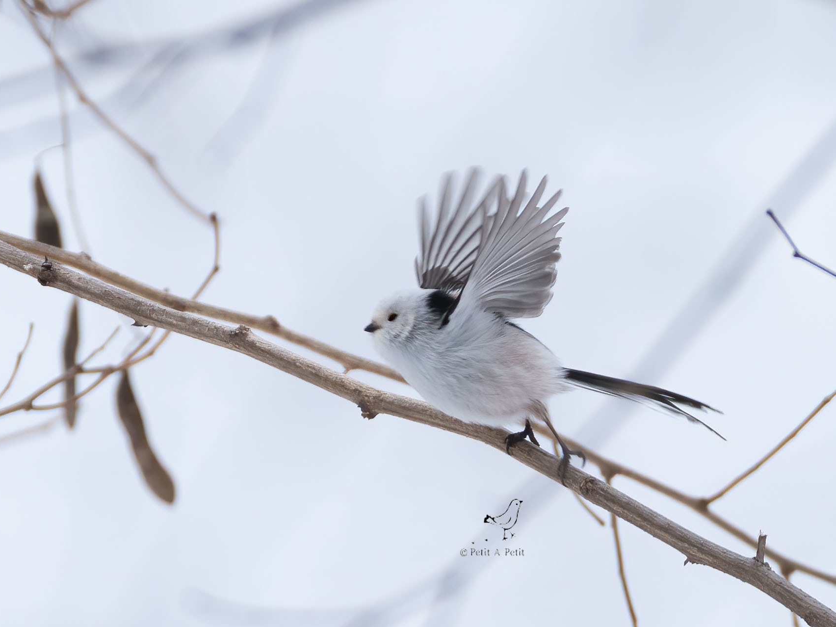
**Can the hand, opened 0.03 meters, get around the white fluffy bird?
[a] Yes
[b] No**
b

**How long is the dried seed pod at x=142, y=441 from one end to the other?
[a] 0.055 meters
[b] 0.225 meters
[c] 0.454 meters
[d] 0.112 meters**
a

